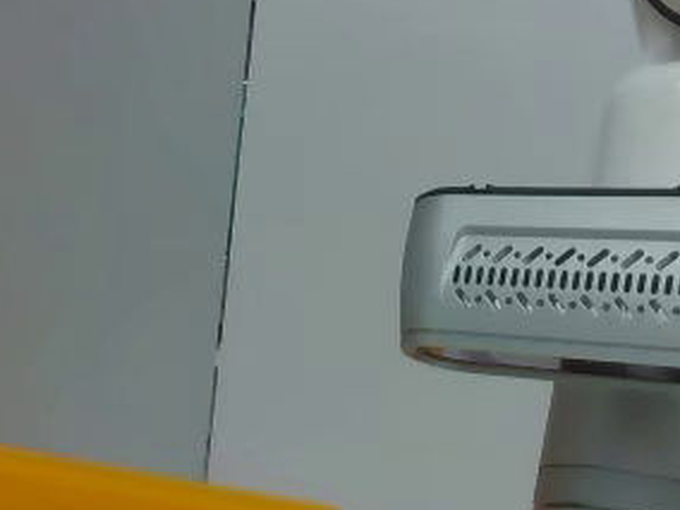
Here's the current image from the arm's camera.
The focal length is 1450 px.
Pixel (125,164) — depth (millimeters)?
The camera is 831mm from pixel (125,164).

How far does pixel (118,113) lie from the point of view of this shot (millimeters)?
About 818mm.

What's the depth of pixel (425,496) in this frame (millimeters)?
Somewhere near 921mm.

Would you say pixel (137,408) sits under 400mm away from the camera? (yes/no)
No.

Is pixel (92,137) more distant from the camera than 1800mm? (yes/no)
No.

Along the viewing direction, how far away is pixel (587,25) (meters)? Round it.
It's roughly 0.90m from the lens.

